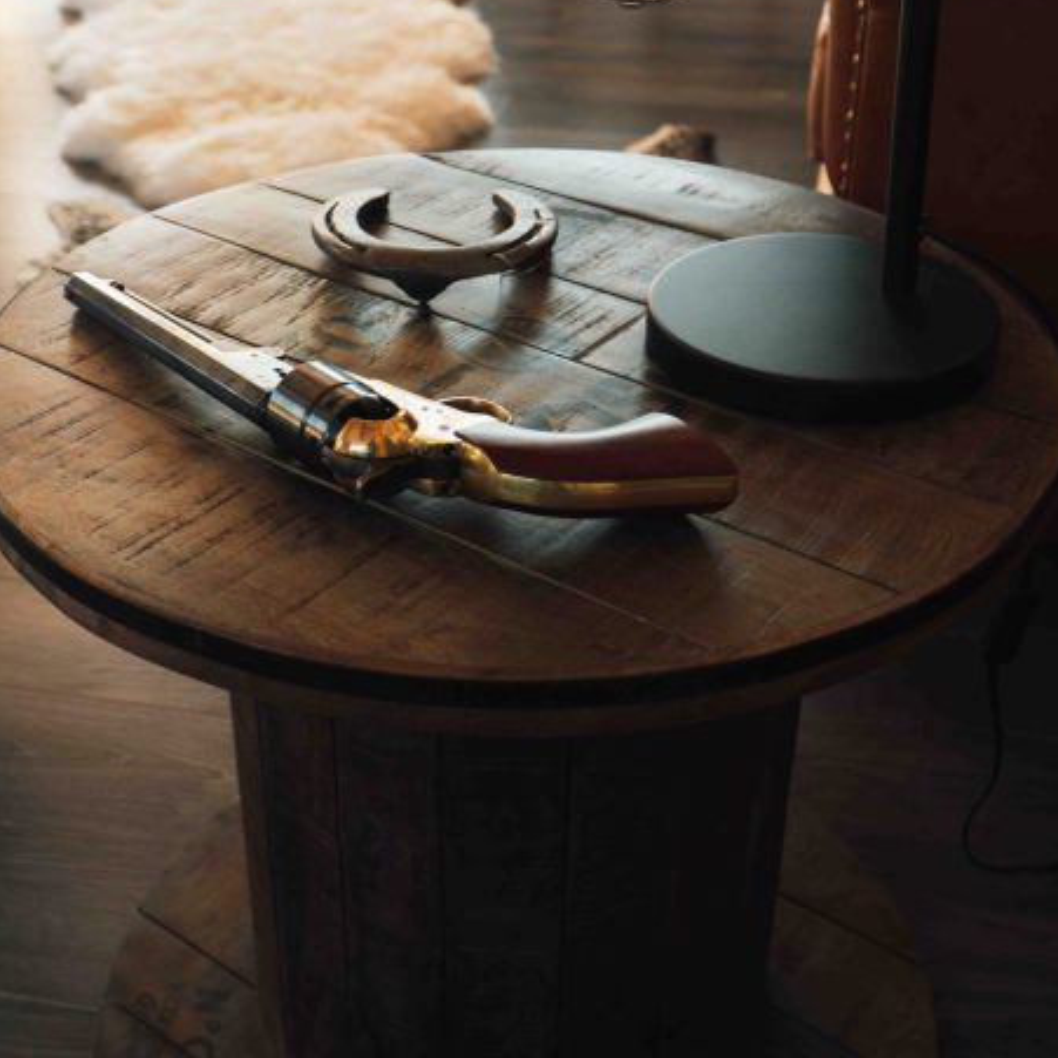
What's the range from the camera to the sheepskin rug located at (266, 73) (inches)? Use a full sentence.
The picture puts the sheepskin rug located at (266, 73) at a depth of 116.6 inches.
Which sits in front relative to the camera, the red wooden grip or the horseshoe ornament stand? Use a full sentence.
Of the red wooden grip and the horseshoe ornament stand, the one in front from the camera's view is the red wooden grip.
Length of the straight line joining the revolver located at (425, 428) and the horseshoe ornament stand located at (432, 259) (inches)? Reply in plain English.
Straight-line distance, the revolver located at (425, 428) to the horseshoe ornament stand located at (432, 259): 7.1 inches.
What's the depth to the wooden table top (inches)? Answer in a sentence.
The distance between the camera and the wooden table top comes out to 40.1 inches.
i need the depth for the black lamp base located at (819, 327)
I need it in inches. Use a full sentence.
Along the camera's viewing axis, the black lamp base located at (819, 327) is 45.8 inches out.
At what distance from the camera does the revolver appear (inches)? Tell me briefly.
From the lens, the revolver is about 41.9 inches away.
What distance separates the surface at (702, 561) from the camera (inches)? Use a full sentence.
Measured from the camera, the surface at (702, 561) is 40.4 inches away.
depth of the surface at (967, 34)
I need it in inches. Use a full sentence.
By my estimate, the surface at (967, 34) is 61.5 inches from the camera.
